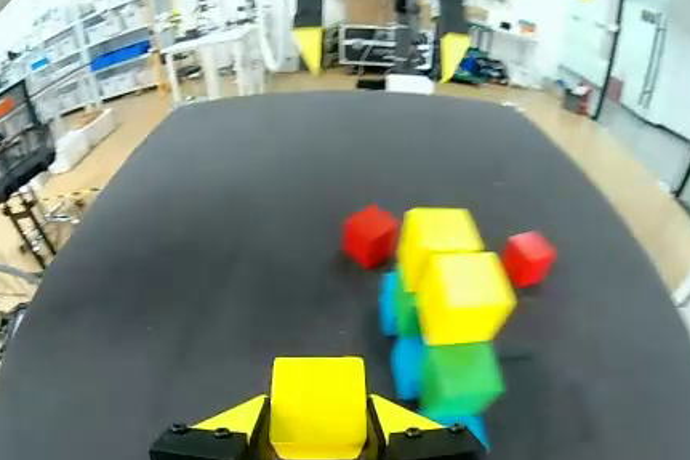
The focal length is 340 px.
(1) Mirror this picture across its vertical midline: is the green cube at (x=465, y=383) now left or right of centre?
Solution: Left.
(2) Would the centre of the photo get closer to the green cube at (x=465, y=383) if the green cube at (x=465, y=383) were nudged slightly leftward?
Solution: Yes.
(3) For the green cube at (x=465, y=383) and the red cube at (x=372, y=228) to be equally far from the camera by moving only the green cube at (x=465, y=383), should the green cube at (x=465, y=383) go away from the camera or toward the camera?
Solution: Away from the camera.
(4) Moving at the same steady speed straight from the camera, which could the gripper reach last, the green cube at (x=465, y=383) or the red cube at (x=372, y=228)?
Solution: The red cube.
